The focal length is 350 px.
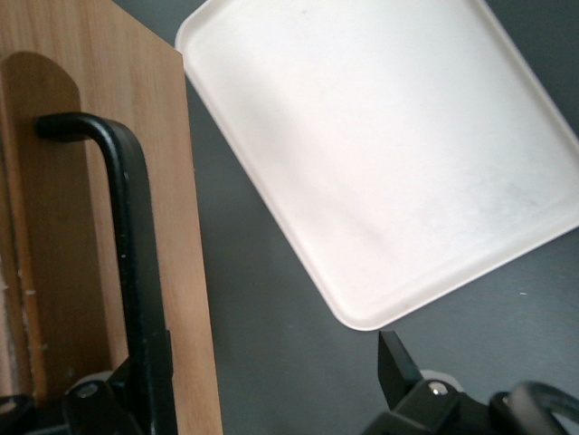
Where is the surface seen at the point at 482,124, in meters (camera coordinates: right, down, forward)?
(0.179, -0.088, 0.327)

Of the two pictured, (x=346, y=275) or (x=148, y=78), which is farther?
(x=346, y=275)

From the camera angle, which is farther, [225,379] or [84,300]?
[225,379]

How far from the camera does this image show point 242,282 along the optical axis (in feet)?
1.309

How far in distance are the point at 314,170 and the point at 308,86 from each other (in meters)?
0.087

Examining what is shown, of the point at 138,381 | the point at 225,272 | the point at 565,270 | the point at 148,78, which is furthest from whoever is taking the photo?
the point at 225,272

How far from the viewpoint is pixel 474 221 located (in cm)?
33.6

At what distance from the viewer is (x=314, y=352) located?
0.386 meters

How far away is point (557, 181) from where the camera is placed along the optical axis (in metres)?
0.317

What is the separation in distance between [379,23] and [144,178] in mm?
314

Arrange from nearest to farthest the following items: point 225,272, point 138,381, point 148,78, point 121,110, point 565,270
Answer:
point 138,381, point 121,110, point 148,78, point 565,270, point 225,272

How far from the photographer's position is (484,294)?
1.117 ft

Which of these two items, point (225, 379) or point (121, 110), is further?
point (225, 379)

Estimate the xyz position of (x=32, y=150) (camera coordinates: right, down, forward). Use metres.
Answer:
(-0.088, -0.023, 0.116)

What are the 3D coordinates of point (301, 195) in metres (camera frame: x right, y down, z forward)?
(0.009, -0.024, 0.372)

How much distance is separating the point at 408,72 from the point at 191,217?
0.840 feet

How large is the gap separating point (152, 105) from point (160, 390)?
143 mm

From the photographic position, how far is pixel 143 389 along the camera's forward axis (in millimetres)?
110

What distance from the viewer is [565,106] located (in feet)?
1.021

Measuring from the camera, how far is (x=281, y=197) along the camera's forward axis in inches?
14.86

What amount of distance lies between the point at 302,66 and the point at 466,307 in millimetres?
295

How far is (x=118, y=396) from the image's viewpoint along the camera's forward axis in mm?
103

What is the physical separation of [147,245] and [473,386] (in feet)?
1.202
